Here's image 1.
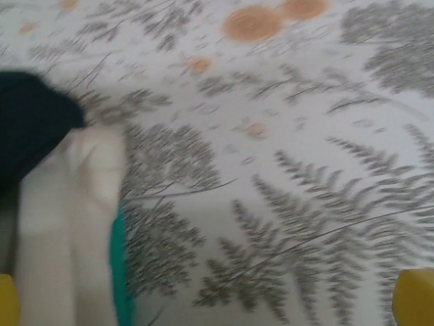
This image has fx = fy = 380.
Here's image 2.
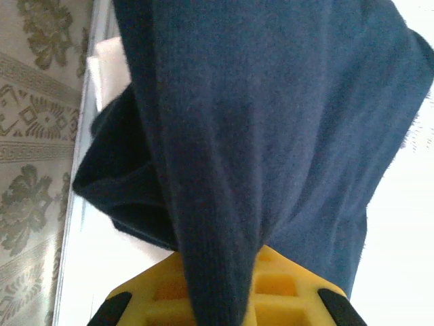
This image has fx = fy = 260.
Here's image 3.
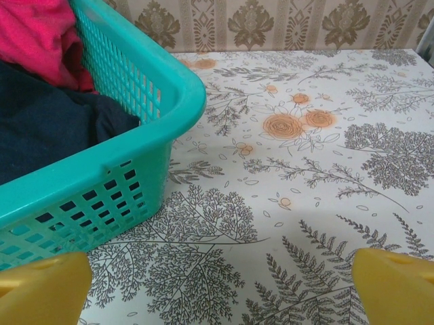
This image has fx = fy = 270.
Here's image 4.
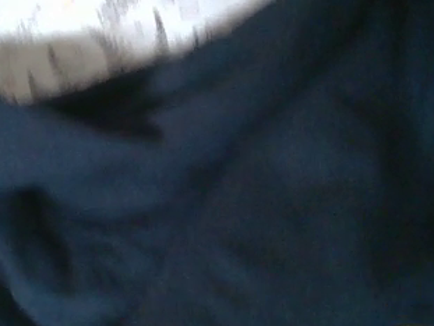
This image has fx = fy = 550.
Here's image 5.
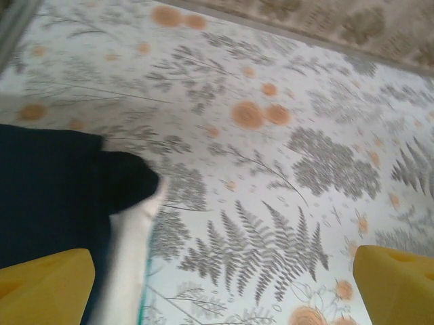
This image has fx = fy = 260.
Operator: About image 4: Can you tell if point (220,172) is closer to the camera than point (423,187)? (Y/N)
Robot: N.
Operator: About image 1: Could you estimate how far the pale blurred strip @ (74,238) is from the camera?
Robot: Approximately 5.5 inches.
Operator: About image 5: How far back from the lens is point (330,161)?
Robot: I'd say 13.0 inches.
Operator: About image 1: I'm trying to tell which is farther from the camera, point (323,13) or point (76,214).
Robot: Point (323,13) is the more distant one.
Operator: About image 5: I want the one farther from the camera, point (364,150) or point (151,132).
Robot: I think point (364,150).
